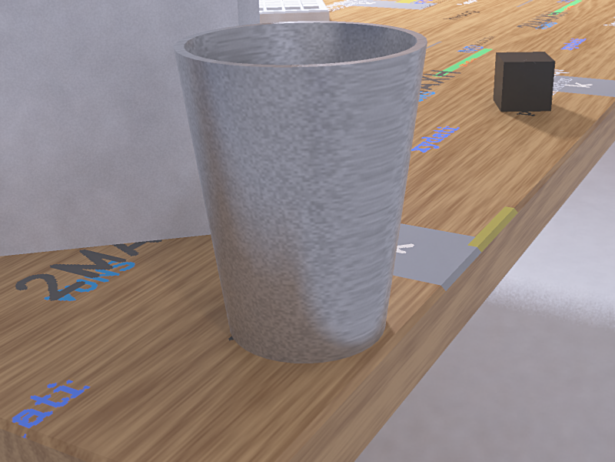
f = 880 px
How far from the camera would you say the spot at pixel (52, 184) is? Answer in a sentence.
=> The distance between the lens and the spot at pixel (52, 184) is 35.6 cm.
Give me the depth of the cup at (304, 175). Answer in a sentence.
=> From the lens, the cup at (304, 175) is about 24.6 cm away.
Okay, the spot at pixel (74, 171) versus the spot at pixel (420, 136): which one's closer to the camera? Answer in a sentence.
=> The nearer to the camera, of the spot at pixel (74, 171) and the spot at pixel (420, 136), is the spot at pixel (74, 171).
Which is more close to camera, the block at (523, 82) or the spot at pixel (96, 100)? Answer in a sentence.
=> Checking the block at (523, 82) against the spot at pixel (96, 100), the one with less depth is the spot at pixel (96, 100).
Say the depth of the spot at pixel (124, 235). Answer in a sentence.
=> The camera sees the spot at pixel (124, 235) at a depth of 37.0 cm.
Distance of the spot at pixel (19, 356) from the lens? Answer in a sentence.
=> The range from the camera to the spot at pixel (19, 356) is 28.6 cm.
What's the camera depth reading for the spot at pixel (302, 189)? Answer in a sentence.
=> As far as I can tell, the spot at pixel (302, 189) is 24.8 cm from the camera.
How far is the cup at (304, 175) located from the block at (523, 82)? Answer in a sentence.
=> The block at (523, 82) lies at a distance from the cup at (304, 175) of about 34.2 cm.
